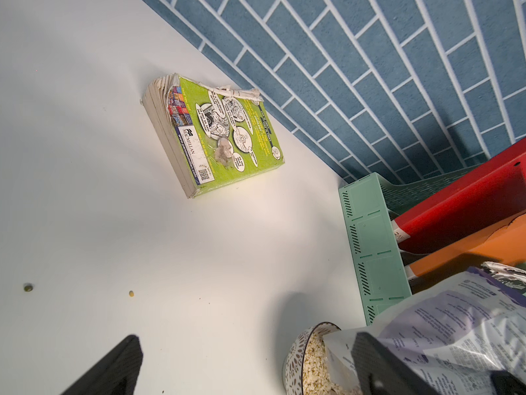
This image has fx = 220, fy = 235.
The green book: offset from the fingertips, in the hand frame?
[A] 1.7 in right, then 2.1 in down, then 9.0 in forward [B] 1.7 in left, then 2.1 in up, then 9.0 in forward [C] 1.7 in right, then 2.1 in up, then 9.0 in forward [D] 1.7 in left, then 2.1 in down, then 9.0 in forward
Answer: B
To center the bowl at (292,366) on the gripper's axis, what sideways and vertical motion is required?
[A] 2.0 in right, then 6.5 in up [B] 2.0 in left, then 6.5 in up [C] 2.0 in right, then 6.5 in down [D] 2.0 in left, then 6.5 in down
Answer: C
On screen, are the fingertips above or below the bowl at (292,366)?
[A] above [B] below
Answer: A
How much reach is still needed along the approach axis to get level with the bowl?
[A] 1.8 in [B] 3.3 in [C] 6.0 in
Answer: B
